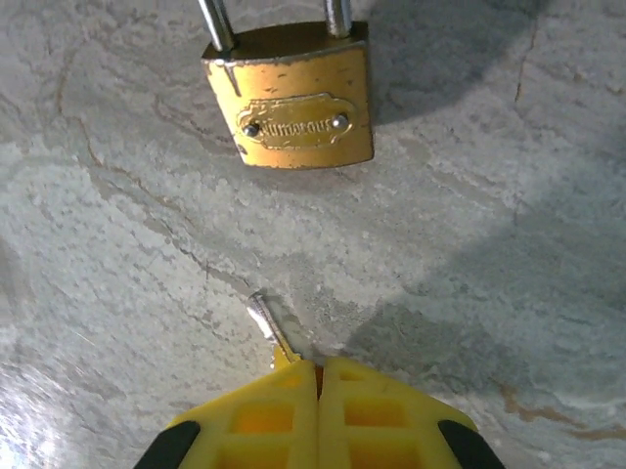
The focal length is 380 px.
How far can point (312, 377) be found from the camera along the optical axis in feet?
0.262

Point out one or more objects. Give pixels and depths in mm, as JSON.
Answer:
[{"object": "padlock", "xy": [294, 98], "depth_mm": 69}, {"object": "key", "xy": [266, 320], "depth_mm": 97}]

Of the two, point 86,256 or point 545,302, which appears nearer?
point 545,302

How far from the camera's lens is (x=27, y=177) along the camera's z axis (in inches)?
4.16

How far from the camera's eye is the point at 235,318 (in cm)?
9.9

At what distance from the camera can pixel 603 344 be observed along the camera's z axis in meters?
0.083

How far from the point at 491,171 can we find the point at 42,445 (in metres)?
0.148

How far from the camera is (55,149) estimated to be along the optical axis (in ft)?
0.338

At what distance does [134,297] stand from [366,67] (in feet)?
0.274

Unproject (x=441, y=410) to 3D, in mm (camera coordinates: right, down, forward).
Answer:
(22, 31, 66)

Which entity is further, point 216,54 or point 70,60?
point 70,60

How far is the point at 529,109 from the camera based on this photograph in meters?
0.081

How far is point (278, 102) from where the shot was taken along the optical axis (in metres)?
0.070

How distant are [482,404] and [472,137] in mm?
62

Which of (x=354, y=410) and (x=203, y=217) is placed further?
(x=203, y=217)

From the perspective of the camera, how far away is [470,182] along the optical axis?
85mm

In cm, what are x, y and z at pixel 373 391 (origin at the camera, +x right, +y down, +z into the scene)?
(1.1, 3.0, 7.4)

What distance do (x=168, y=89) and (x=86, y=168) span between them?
1.25 inches
